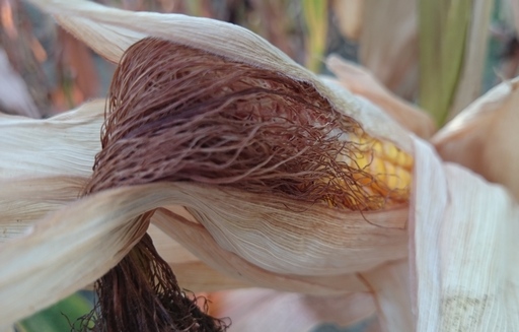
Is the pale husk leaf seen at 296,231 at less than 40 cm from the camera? Yes.
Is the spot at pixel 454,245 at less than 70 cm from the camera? Yes.
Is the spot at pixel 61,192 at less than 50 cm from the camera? Yes.
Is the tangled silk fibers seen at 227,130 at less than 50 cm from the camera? Yes.
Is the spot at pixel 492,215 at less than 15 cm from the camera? No.
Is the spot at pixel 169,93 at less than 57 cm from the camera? Yes.
